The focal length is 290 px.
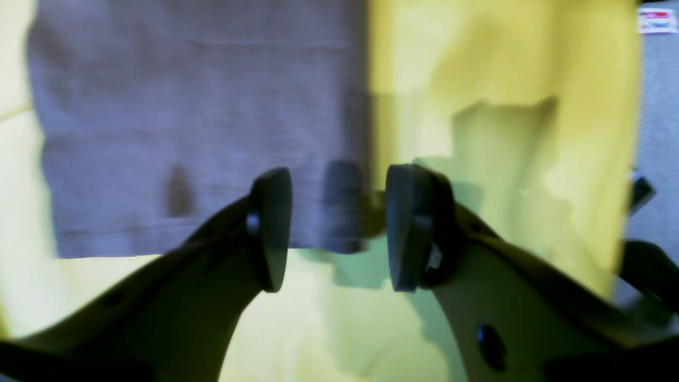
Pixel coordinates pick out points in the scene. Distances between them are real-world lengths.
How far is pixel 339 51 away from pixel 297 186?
7.9 centimetres

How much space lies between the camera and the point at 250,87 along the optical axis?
17.0cm

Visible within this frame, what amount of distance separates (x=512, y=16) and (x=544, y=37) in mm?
17

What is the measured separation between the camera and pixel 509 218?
14.8 centimetres

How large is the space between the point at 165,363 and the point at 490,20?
168 mm

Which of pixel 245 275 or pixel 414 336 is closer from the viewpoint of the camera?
pixel 245 275

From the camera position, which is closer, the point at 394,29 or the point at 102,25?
the point at 394,29

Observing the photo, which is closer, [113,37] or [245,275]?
[245,275]

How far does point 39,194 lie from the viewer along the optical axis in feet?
0.806

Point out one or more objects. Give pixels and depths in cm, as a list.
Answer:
- shirt (201,132): 18.6 cm

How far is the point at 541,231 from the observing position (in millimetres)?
145

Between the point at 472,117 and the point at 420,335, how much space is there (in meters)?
0.133

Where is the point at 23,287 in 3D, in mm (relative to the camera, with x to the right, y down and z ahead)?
(-326, 95, 285)

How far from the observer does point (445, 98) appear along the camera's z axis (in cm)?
14.3

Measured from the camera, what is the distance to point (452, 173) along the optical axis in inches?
5.92

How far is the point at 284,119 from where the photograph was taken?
16.8 cm

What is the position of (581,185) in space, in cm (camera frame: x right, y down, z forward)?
(11.3, -0.4, 13.6)

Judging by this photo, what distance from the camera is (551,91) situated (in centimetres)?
13.0
